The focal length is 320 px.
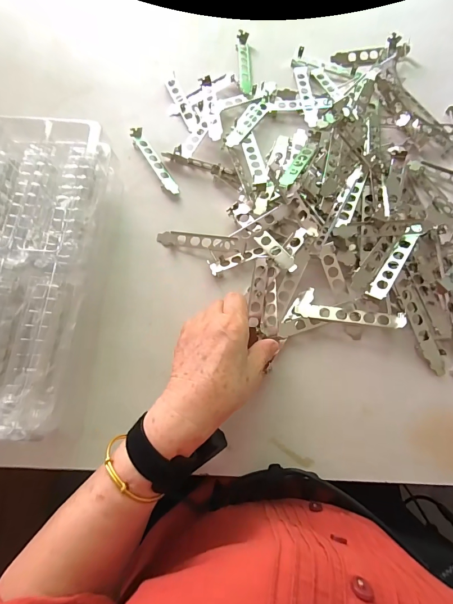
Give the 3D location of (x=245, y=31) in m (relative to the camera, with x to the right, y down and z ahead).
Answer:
(0.031, -0.432, 0.512)

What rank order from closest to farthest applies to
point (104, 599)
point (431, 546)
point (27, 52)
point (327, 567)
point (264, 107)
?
point (327, 567)
point (104, 599)
point (431, 546)
point (264, 107)
point (27, 52)

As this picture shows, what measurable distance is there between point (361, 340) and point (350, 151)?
9.79 inches

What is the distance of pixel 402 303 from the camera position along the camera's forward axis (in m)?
0.376

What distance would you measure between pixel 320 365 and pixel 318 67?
0.442 meters

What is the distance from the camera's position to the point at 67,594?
239 millimetres

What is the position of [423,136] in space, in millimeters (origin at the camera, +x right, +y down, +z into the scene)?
(277, -233, 449)

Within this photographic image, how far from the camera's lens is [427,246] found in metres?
0.406

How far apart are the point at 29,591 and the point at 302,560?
0.206m

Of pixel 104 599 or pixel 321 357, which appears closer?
pixel 104 599

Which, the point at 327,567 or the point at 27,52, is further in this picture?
the point at 27,52

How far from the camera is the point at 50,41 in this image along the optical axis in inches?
21.34

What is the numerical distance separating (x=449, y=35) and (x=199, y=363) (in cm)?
64.7

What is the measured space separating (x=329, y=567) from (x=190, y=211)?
393 mm

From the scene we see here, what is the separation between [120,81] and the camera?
0.508 m

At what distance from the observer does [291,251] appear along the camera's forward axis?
1.275 feet

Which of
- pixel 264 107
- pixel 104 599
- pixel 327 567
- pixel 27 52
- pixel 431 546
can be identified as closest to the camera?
pixel 327 567

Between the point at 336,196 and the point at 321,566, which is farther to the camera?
the point at 336,196

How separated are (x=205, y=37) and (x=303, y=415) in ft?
1.916

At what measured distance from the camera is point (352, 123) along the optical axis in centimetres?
44.6

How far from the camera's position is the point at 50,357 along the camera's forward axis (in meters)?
0.333

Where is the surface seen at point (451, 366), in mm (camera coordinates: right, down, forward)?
(256, 73, 363)

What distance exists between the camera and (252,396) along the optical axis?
36.6 centimetres
